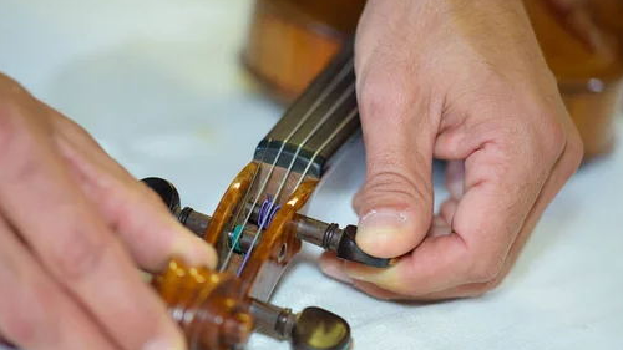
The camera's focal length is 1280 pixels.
**What is the depth value of the black tuning peg near <305, 330>, in centimetres?**
52.2 cm

